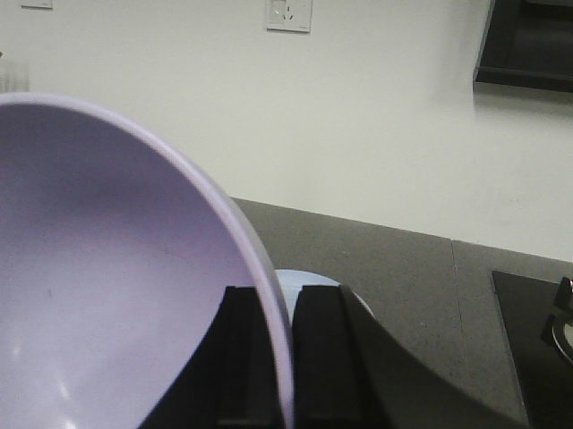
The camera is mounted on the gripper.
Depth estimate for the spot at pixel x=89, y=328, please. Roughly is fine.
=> 17 cm
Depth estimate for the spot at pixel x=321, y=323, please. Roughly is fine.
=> 10 cm
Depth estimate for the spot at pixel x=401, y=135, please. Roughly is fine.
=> 83 cm
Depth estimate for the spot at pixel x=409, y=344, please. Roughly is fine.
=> 57 cm
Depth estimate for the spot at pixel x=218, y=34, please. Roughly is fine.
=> 87 cm
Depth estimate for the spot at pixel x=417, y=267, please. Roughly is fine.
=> 75 cm
